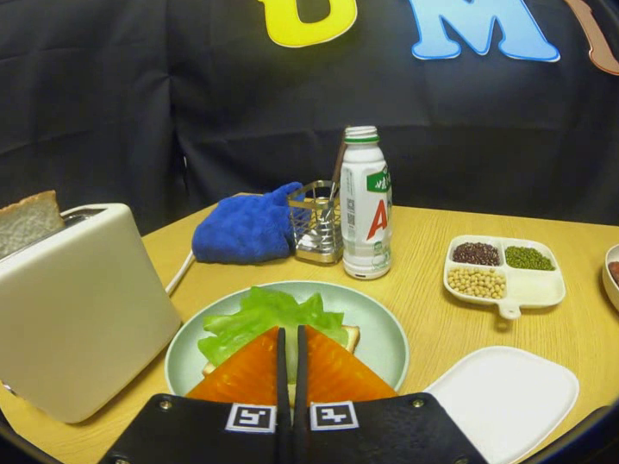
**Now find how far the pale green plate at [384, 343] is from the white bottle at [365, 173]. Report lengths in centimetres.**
About 19.5 centimetres apart.

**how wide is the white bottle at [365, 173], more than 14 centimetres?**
no

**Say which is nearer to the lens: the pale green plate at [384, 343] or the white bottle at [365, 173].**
The pale green plate is the nearer one.

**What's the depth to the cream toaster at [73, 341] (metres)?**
It's roughly 0.151 metres from the lens.

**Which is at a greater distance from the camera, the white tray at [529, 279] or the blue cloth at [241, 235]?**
I'd go with the blue cloth.

